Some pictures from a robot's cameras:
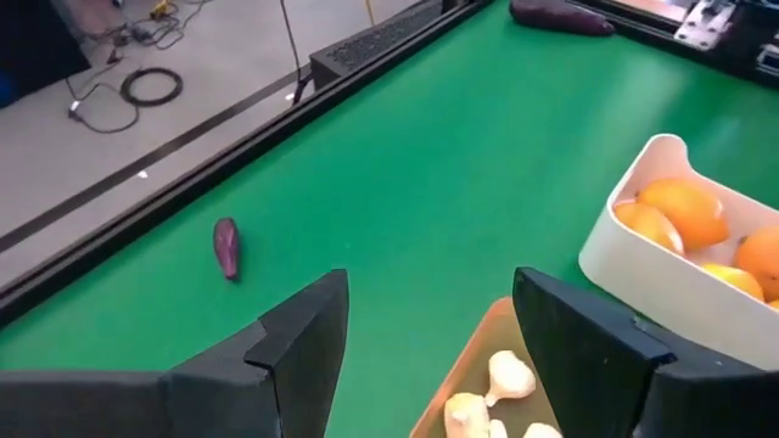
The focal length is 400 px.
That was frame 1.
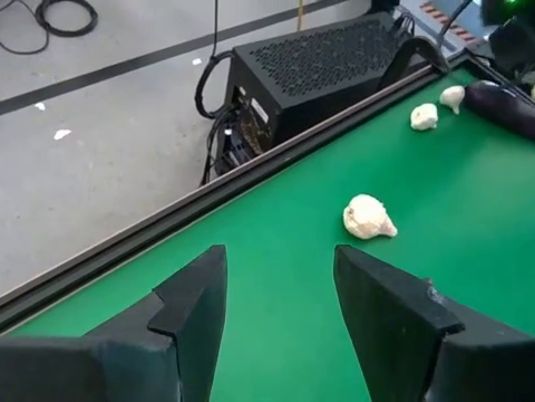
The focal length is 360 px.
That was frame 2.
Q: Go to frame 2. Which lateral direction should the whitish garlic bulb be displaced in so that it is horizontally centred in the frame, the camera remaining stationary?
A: left
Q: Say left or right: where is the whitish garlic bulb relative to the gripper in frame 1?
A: right
